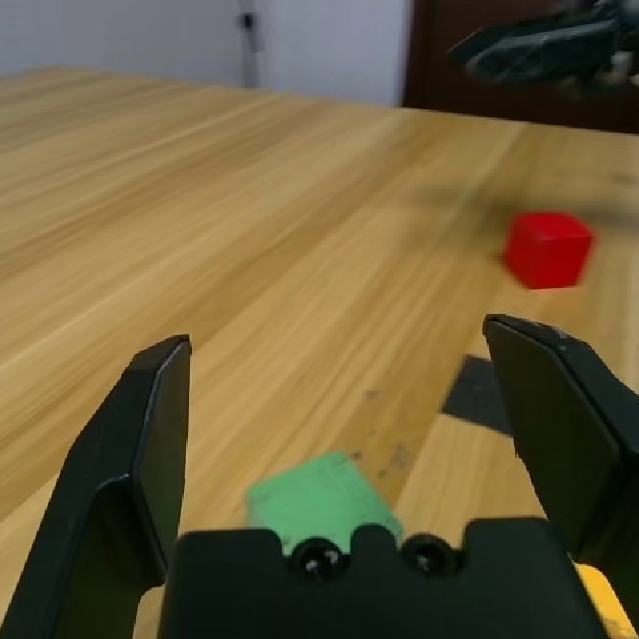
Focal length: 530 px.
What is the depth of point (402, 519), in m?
0.207
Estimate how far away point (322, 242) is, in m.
0.409
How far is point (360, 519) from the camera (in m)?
0.205
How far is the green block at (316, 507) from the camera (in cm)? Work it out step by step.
Real span ≈ 5.5 cm
Edges: (248, 524), (378, 492)
Span in the image = √((378 - 248)² + (524 - 492)²) = 134 px
Distance from the camera = focal length × real span / span in the image = 530 × 5.5 / 134 = 21.8 cm
